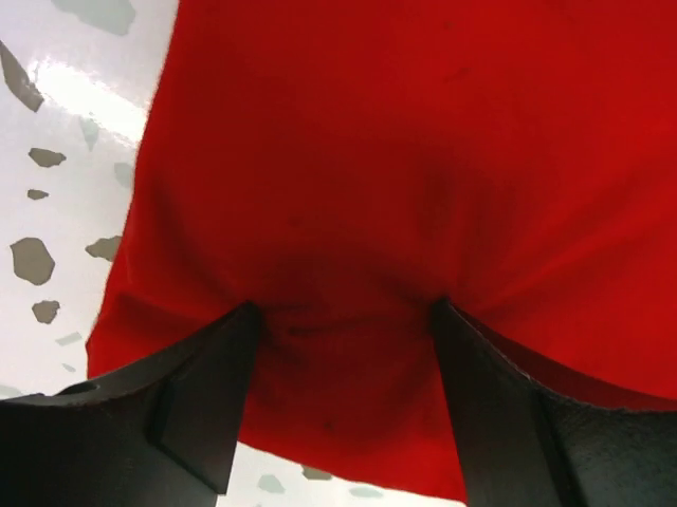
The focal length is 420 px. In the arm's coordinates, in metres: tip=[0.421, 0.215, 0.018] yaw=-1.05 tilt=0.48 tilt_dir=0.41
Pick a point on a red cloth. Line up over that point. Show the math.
Red cloth: at (349, 158)
Where the gripper would land: (343, 310)
Error right in the picture ≈ 0.003 m
Error up in the picture ≈ 0.055 m
Picture right, in the arm's axes = (cos(yaw), sin(yaw)) = (cos(-1.05), sin(-1.05)) = (0.498, -0.867)
Picture up, in the arm's axes = (-sin(yaw), cos(yaw)) = (0.867, 0.498)
Move = error right · picture right + error up · picture up = 0.003 · (0.498, -0.867) + 0.055 · (0.867, 0.498) = (0.049, 0.025) m
Goal = tip + move = (0.421, 0.215) + (0.049, 0.025) = (0.470, 0.240) m
Length of the move = √(0.049² + 0.025²) = 0.055 m
Lined up before moving (within 0.02 m)? 0.055 ≥ 0.02, so no
